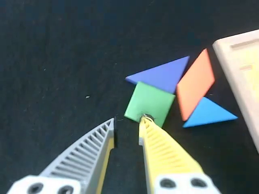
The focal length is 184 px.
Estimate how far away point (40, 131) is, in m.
0.17
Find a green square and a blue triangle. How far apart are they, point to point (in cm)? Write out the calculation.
Green square: pixel (150, 104), depth ≈ 15.9 cm
Blue triangle: pixel (206, 114), depth ≈ 16.0 cm
Gap in the image plane ≈ 5.0 cm
Depth gap = 16.0 - 15.9 = 0.1 cm
Distance = √(gap in the image plane² + depth gap²) = √(5.0² + 0.1²) = 5.0 cm
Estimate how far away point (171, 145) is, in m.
0.10
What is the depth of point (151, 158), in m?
0.09
